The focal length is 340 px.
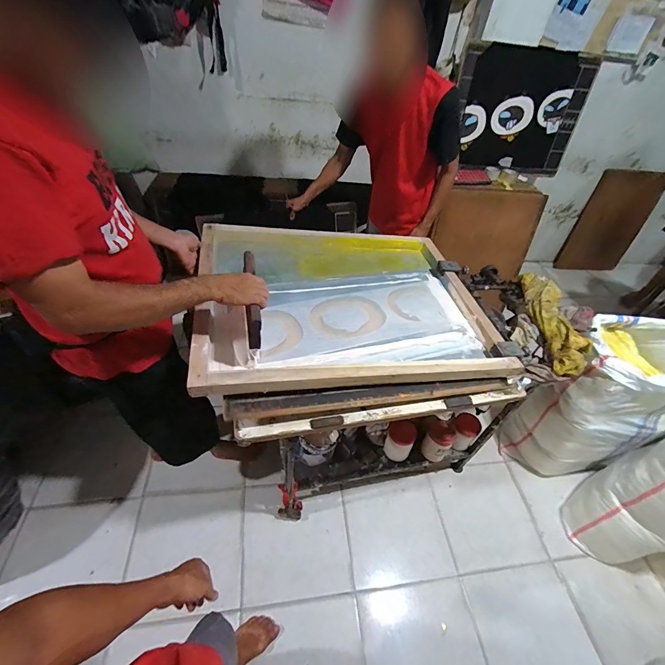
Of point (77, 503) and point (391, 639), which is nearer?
point (391, 639)

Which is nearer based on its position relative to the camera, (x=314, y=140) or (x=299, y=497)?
(x=299, y=497)

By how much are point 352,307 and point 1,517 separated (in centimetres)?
145.6

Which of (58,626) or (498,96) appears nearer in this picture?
(58,626)

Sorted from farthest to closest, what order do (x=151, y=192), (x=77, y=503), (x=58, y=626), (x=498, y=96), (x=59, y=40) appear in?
1. (x=151, y=192)
2. (x=498, y=96)
3. (x=77, y=503)
4. (x=59, y=40)
5. (x=58, y=626)

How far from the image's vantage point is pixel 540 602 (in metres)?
1.251

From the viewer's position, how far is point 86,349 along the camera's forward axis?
0.819 metres

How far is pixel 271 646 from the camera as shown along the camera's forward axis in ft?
3.615

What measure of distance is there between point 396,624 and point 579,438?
3.237 ft

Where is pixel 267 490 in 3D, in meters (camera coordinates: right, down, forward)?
(-0.280, 0.681, 1.448)

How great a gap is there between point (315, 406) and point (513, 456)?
1.276 m

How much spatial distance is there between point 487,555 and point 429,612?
0.321m

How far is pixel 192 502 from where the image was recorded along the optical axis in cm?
139.8

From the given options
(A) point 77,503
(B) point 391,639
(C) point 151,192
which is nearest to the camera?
(B) point 391,639

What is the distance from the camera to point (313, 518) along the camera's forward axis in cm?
138.7

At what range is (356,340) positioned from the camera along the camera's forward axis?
0.981 m

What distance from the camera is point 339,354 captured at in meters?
0.917

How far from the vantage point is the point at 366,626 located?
1.181 m

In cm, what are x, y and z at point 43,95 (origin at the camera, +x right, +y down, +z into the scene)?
(-50.1, -41.2, 58.4)

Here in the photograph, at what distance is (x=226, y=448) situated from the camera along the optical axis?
5.012ft

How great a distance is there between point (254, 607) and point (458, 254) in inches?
78.84

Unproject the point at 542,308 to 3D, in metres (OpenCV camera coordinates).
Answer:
(0.688, -0.077, 1.101)

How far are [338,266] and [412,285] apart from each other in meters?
0.272
